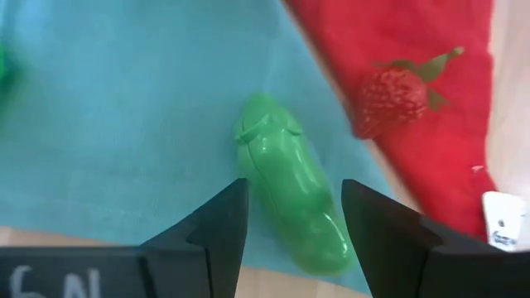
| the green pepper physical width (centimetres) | 3.1 |
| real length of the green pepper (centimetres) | 8.7 |
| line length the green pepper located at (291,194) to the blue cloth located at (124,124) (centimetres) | 8.0 |
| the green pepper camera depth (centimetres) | 11.2 |
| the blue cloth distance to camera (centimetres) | 12.0 |
